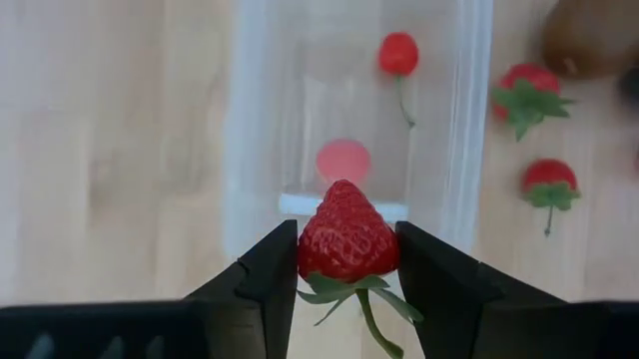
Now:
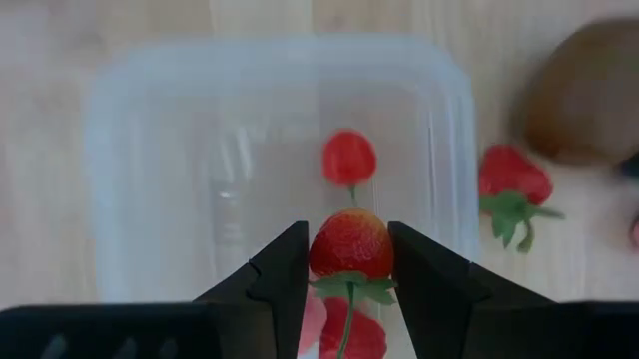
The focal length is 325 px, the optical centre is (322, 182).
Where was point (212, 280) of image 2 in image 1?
[284, 144]
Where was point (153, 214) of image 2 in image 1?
[250, 89]
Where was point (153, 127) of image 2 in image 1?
[260, 27]
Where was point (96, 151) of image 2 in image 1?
[219, 39]
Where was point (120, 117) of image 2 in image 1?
[239, 18]
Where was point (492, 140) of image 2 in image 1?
[515, 65]
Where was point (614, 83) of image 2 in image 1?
out of view
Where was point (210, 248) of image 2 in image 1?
[286, 120]
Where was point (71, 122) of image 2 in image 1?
[207, 18]
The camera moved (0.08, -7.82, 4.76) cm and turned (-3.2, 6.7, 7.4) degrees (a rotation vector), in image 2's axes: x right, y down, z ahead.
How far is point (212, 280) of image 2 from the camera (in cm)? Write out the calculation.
Same point in image 1: (284, 144)
Lens distortion: small
Corrected for the turn = (284, 144) rotated by (3.2, -6.7, -7.4) degrees = (238, 132)
Shift in y = 132 − 280 = -148 px
Pixels from centre = 132 − 182 = -50 px
Depth = (focal length × move down − pixels from centre × move ahead) / shift = (325 × (-7.82) − (-50) × 4.76) / (-148) = (-2541.5 − (-238)) / (-148) = -2303.5 / (-148) = 15.6 cm
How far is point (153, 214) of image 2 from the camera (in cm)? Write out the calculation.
Same point in image 1: (250, 89)
Lens distortion: small
Corrected for the turn = (250, 89) rotated by (3.2, -6.7, -7.4) degrees = (194, 78)
Shift in y = 78 − 214 = -136 px
Pixels from centre = 78 − 182 = -104 px
Depth = (focal length × move down − pixels from centre × move ahead) / shift = (325 × (-7.82) − (-104) × 4.76) / (-136) = (-2541.5 − (-495.04)) / (-136) = -2046.46 / (-136) = 15.0 cm
